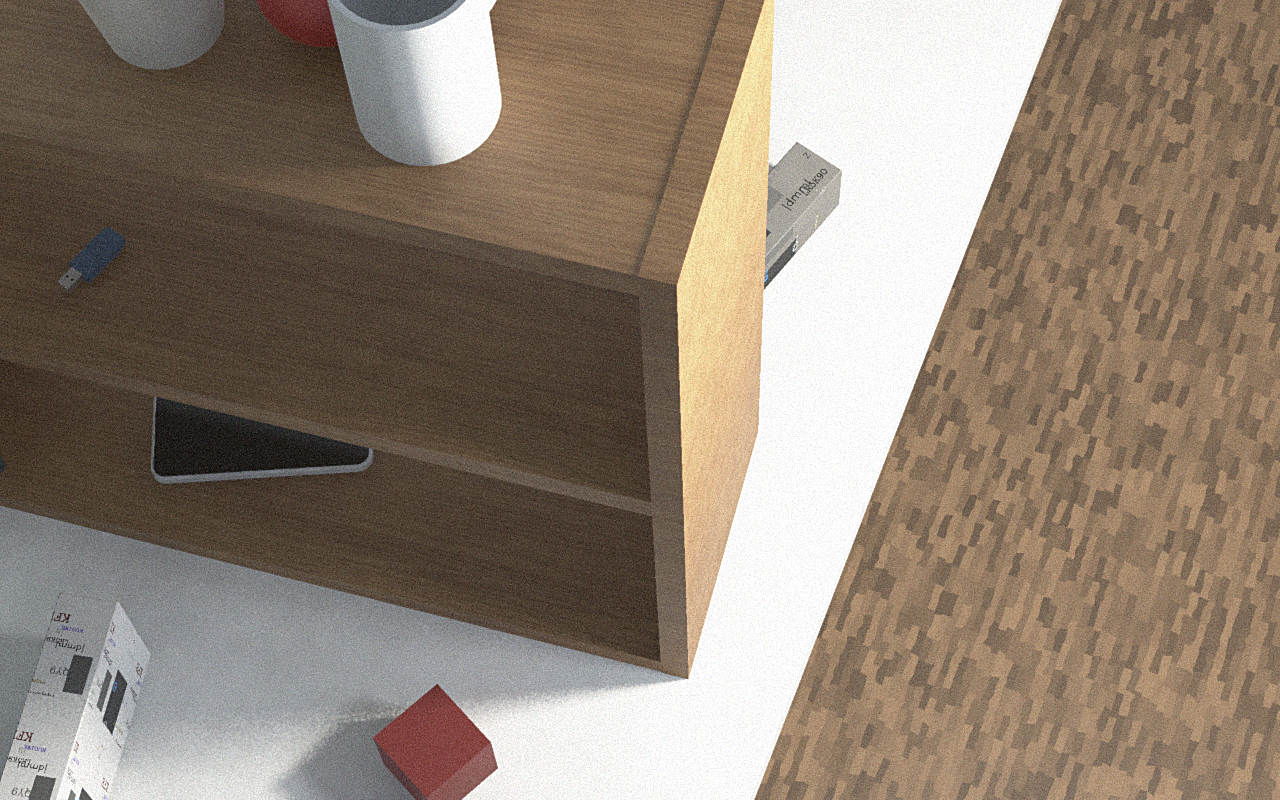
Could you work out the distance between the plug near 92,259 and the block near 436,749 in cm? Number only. 35
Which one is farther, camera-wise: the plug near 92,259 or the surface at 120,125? plug near 92,259
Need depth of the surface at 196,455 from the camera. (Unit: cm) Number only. 150
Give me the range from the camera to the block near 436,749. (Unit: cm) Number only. 138
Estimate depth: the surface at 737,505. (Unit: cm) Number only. 150
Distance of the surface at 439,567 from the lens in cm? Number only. 146
